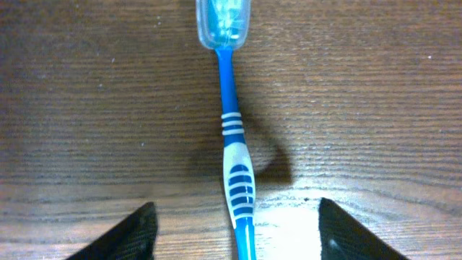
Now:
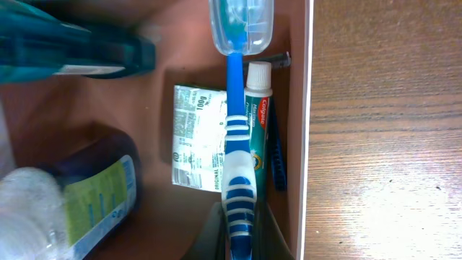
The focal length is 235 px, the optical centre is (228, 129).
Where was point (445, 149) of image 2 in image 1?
out of view
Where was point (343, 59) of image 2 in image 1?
out of view
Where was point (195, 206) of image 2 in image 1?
out of view
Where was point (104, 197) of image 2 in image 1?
out of view
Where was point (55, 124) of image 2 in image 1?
out of view
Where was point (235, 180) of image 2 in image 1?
moved
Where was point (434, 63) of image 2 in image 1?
[47, 131]
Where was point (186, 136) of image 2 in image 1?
out of view
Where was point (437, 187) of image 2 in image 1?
out of view
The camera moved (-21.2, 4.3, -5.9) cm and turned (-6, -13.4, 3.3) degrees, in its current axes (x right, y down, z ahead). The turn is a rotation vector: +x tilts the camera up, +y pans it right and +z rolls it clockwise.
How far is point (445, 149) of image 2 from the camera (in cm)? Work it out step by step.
Same point in image 1: out of view, so can't triangulate
Depth by eye ≈ 18.9 cm
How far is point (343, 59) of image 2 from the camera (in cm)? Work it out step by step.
Same point in image 1: out of view, so can't triangulate
Depth by eye ≈ 18.7 cm
